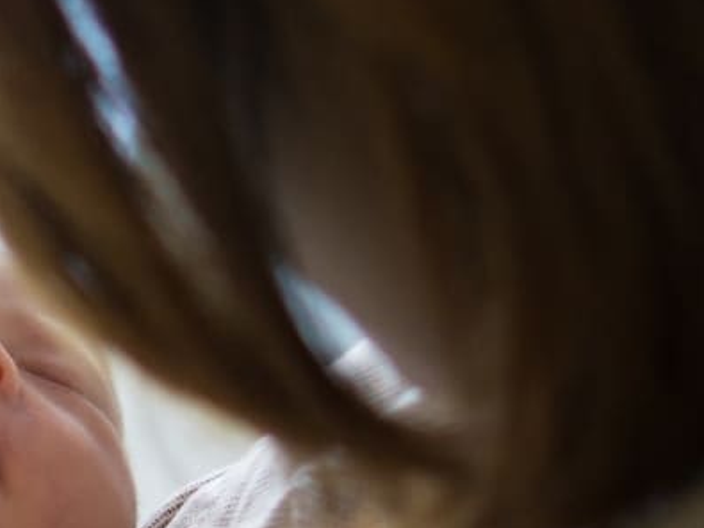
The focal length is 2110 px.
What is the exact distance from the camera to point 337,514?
767mm

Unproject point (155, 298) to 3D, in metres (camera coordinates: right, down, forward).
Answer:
(-0.05, 0.01, 0.52)

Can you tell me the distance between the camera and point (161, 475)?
90.2 inches

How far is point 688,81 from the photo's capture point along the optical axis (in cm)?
46

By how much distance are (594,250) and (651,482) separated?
0.25 ft

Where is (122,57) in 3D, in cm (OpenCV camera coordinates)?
(-5, -5, 50)

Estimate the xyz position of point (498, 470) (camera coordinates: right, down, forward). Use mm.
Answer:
(33, 47, 487)

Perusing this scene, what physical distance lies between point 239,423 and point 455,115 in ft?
0.44

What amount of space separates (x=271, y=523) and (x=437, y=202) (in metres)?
0.46

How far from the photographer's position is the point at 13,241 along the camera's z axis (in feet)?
1.75

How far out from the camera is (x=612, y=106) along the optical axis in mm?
454

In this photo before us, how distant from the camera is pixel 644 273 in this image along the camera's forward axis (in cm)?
47

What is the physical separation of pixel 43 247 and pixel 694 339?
0.53 feet

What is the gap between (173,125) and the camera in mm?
498

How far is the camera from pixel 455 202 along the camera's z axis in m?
0.47

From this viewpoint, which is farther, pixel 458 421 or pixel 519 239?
pixel 458 421

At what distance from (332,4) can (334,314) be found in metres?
0.16

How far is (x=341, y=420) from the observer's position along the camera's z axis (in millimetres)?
534

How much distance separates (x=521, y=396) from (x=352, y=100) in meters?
0.08
